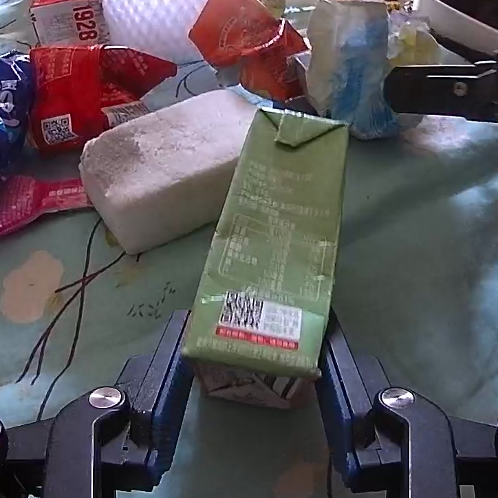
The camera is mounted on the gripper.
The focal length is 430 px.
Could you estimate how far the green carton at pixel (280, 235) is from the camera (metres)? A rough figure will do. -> Roughly 0.11 m.
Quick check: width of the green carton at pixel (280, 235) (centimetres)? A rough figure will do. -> About 3 cm.
